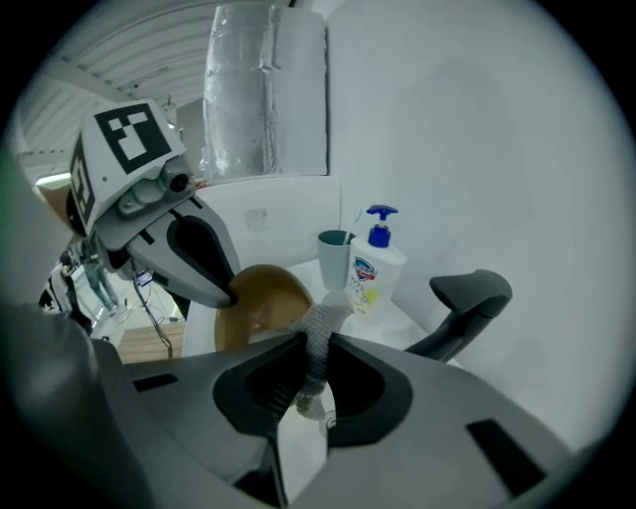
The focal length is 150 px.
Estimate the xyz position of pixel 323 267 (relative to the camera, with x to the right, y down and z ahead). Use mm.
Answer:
(12, 24, 316)

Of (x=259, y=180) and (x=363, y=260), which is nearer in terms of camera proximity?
(x=363, y=260)

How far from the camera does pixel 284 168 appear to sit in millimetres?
421

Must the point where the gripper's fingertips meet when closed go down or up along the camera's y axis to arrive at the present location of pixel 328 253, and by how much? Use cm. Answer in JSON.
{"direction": "up", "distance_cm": 6.0}

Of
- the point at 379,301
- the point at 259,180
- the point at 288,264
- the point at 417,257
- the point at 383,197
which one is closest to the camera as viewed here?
the point at 379,301

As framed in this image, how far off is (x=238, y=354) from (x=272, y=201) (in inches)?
15.11

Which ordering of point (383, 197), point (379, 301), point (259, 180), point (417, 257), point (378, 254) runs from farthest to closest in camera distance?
point (259, 180), point (383, 197), point (417, 257), point (379, 301), point (378, 254)

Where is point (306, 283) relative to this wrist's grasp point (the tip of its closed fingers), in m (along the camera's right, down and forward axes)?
(-0.021, 0.014, 0.257)

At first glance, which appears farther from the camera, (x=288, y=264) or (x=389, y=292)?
(x=288, y=264)

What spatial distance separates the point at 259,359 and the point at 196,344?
26.2cm

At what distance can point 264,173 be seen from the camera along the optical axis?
40.6 cm

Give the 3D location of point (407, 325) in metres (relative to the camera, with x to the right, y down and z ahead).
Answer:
(0.170, 0.130, 0.244)

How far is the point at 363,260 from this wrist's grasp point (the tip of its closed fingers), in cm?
14.1

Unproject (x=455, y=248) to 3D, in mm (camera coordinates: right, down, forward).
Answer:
(216, -14, 186)

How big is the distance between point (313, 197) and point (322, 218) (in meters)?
0.071

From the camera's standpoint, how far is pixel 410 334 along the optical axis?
228mm

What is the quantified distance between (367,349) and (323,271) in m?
0.250

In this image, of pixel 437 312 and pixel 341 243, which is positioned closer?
pixel 437 312

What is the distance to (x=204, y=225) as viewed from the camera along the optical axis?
125mm

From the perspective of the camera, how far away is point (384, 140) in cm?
25.7

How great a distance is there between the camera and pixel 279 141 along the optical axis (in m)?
0.377

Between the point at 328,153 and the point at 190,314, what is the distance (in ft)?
1.980

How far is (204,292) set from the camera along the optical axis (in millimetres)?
105

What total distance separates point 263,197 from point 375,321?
1.274ft

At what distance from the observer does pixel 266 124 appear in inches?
13.32

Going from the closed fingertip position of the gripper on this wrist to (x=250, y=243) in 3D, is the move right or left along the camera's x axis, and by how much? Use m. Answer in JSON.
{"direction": "left", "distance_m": 0.181}

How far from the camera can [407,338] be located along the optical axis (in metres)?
0.223
